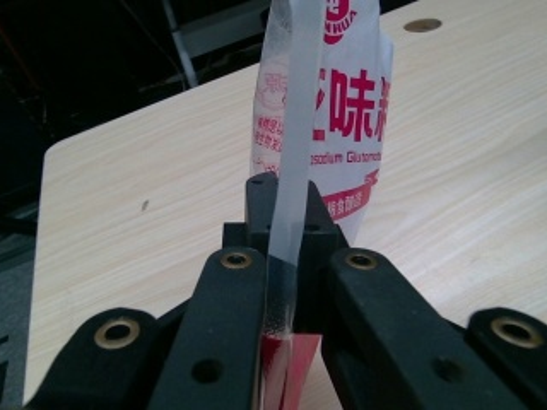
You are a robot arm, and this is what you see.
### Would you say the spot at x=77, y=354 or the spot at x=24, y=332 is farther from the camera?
spot at x=24, y=332

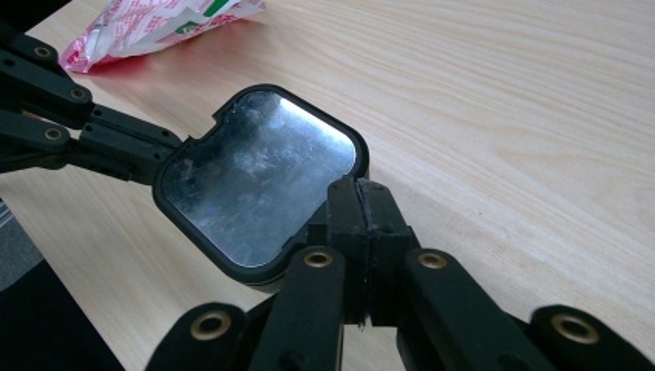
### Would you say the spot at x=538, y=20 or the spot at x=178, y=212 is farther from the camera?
spot at x=538, y=20

